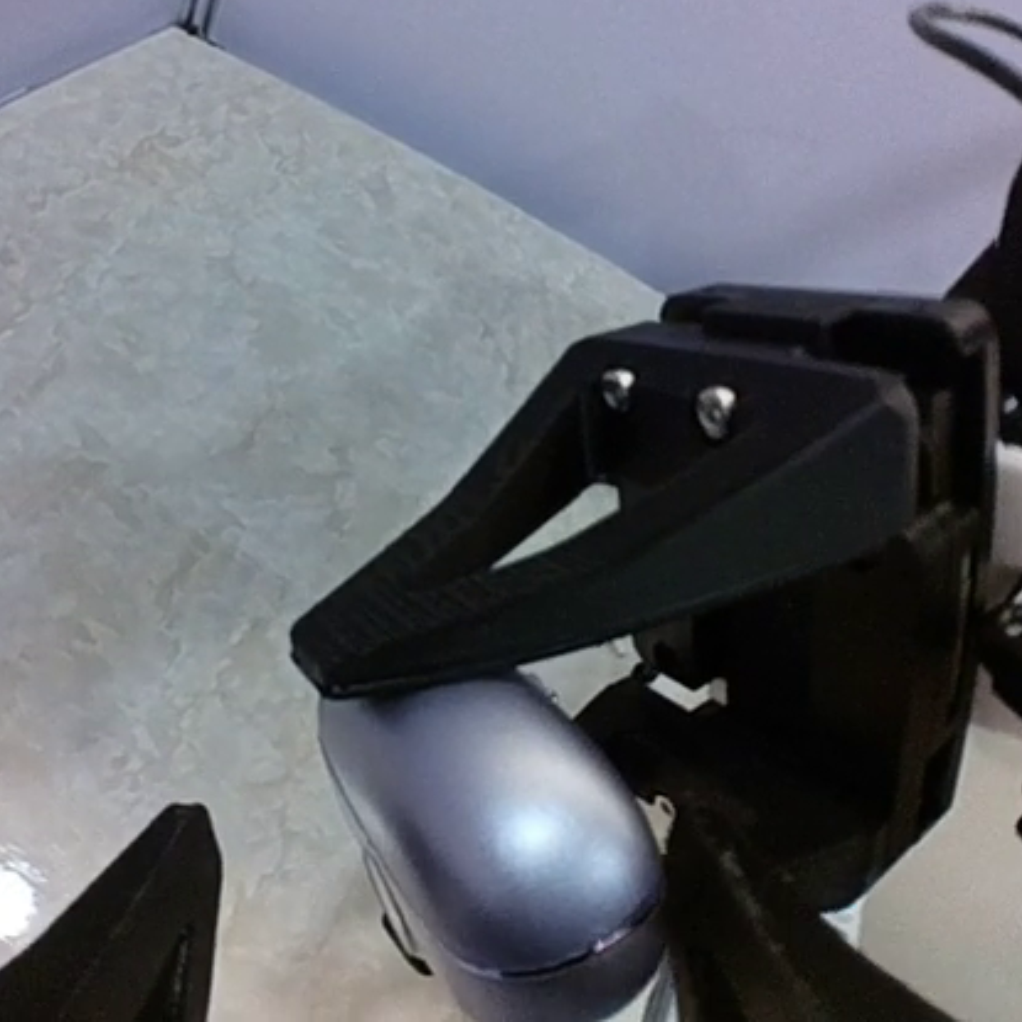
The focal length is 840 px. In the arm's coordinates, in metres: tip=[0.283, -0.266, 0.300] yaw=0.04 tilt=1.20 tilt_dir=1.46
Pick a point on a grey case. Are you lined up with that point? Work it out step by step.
Grey case: pixel (493, 826)
Where the gripper would land if lowered vertically: (439, 854)
Error right in the image: about 0.001 m
Error up in the image: about 0.000 m
Image right, in the arm's axes = (cos(yaw), sin(yaw)) = (cos(0.04), sin(0.04)) = (0.999, 0.040)
Image up, in the arm's axes = (-sin(yaw), cos(yaw)) = (-0.040, 0.999)
Move = error right * image right + error up * image up = 0.001 * (0.999, 0.040) + 0.000 * (-0.040, 0.999) = (0.001, 0.000) m
Target = tip + move = (0.283, -0.266) + (0.001, 0.000) = (0.284, -0.266) m
Distance to move = sqrt(0.001^2 + 0.000^2) = 0.001 m
Lined up (within 0.02 m)? 0.001 < 0.02, so yes
